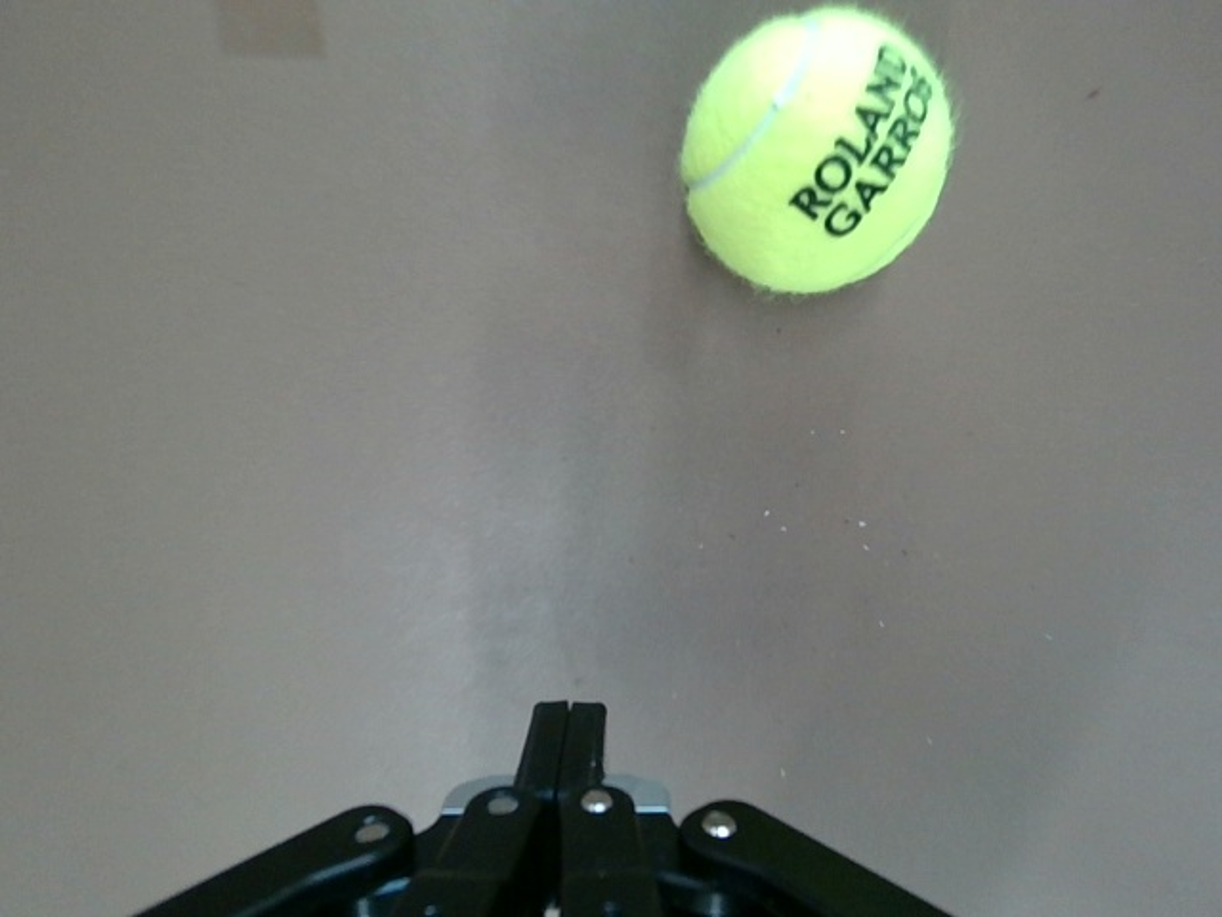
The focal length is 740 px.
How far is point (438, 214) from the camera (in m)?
0.23
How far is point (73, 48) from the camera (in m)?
0.21
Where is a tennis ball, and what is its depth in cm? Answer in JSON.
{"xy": [821, 128], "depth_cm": 16.4}
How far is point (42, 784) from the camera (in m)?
0.33
